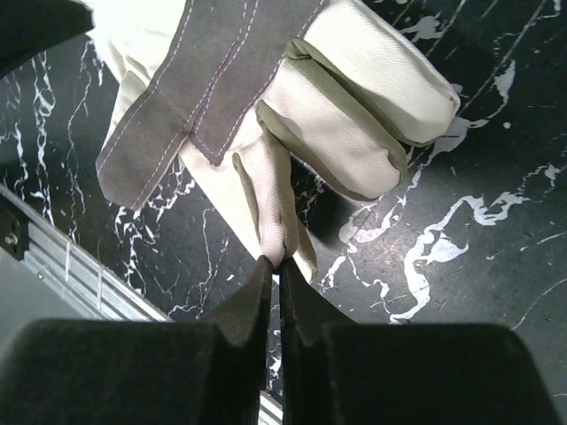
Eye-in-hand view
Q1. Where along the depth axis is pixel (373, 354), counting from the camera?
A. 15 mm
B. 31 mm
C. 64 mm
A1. B

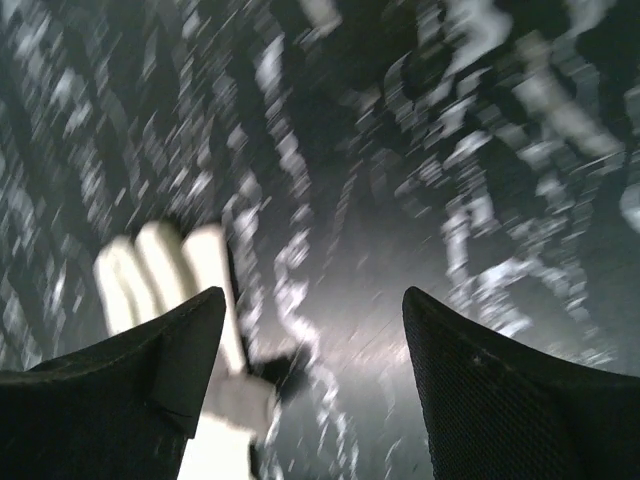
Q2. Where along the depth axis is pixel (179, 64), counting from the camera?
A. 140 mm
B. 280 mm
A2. B

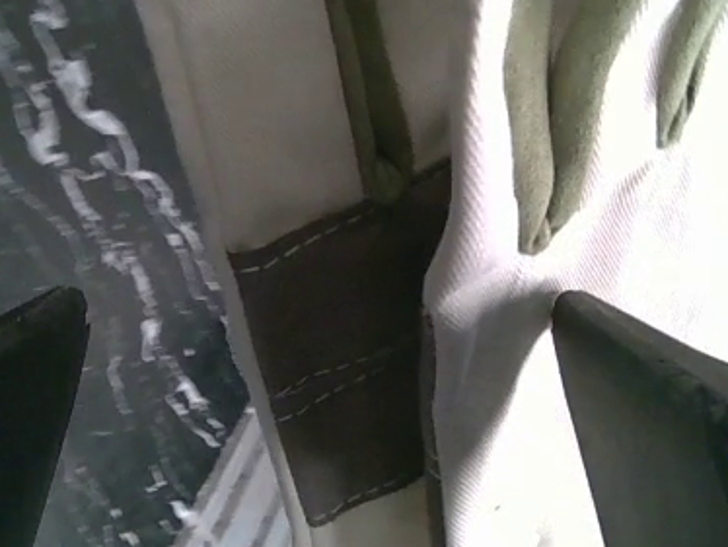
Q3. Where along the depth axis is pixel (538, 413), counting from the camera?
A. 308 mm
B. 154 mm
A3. B

